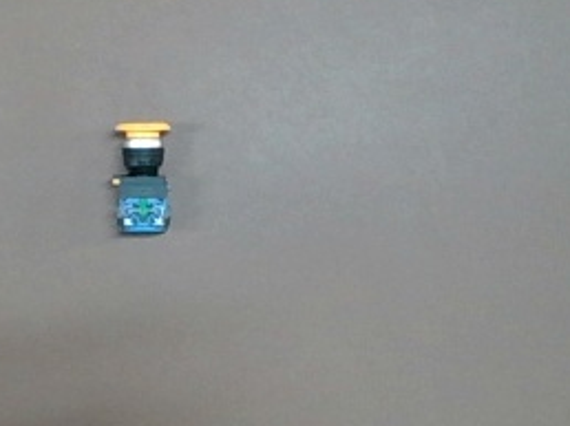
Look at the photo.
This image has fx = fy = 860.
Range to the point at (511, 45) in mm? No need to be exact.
640 millimeters

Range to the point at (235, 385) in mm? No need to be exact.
622 millimeters

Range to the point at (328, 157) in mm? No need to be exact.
627 millimeters

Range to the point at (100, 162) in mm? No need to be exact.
608 millimeters

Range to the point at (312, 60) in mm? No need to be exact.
624 millimeters

